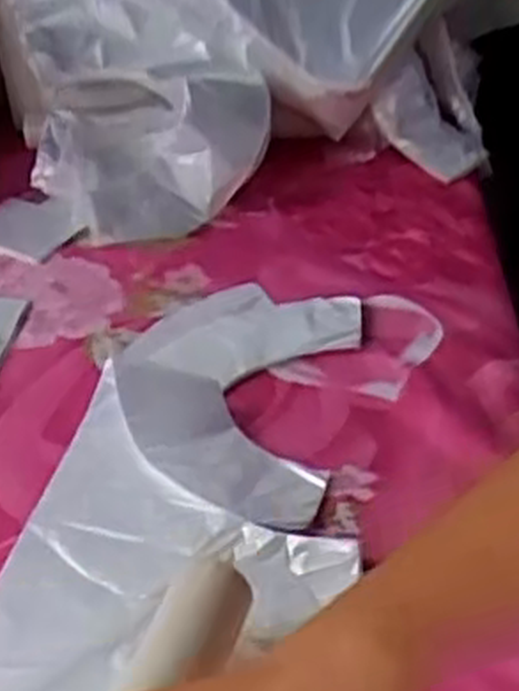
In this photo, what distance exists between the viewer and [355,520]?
22.10 inches

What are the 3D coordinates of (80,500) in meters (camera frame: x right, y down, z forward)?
(-0.101, 0.088, 0.571)

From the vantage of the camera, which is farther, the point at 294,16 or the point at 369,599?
the point at 294,16

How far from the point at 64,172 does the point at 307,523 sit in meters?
0.42

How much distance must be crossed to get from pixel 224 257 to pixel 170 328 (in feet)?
0.36

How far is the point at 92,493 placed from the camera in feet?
1.88

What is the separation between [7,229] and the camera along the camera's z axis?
85.5 centimetres

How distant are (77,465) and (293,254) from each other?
0.28 metres

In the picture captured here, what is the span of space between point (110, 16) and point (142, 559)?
57.3cm

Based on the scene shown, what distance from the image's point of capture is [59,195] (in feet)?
2.85

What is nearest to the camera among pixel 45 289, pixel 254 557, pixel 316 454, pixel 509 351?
pixel 254 557

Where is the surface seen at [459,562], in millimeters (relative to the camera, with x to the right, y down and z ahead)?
(74, 80, 374)

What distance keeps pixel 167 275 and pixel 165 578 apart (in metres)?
0.32

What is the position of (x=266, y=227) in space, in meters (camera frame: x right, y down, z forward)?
(0.006, -0.096, 0.841)

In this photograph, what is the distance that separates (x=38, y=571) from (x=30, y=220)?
41.0cm

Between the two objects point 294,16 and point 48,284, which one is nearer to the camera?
point 48,284

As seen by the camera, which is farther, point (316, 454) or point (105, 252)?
point (105, 252)

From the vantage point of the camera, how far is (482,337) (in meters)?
0.69

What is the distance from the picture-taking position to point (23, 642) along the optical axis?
0.49m

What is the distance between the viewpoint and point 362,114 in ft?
3.05

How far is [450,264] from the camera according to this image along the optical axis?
2.582 ft

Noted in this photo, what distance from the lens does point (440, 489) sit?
0.57 meters

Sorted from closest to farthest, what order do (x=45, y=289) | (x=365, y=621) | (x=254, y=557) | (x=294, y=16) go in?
(x=365, y=621), (x=254, y=557), (x=45, y=289), (x=294, y=16)
